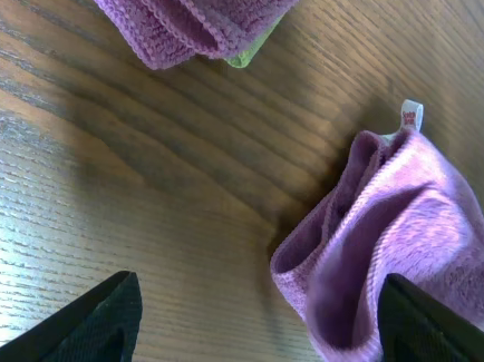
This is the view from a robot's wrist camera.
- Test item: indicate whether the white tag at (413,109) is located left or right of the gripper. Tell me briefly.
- Confirmed: right.
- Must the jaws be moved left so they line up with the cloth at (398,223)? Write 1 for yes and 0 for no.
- 0
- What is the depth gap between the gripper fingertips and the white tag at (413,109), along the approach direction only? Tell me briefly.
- About 15.1 cm along the axis.
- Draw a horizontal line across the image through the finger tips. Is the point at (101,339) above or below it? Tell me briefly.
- The point at (101,339) appears below the finger tips in the image.
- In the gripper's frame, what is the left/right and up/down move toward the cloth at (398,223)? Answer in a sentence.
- It's 7.4 cm right and 3.7 cm down in the gripper's frame.
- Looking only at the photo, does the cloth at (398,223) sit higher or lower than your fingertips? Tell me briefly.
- In the photo, the cloth at (398,223) appears higher than the fingertips.
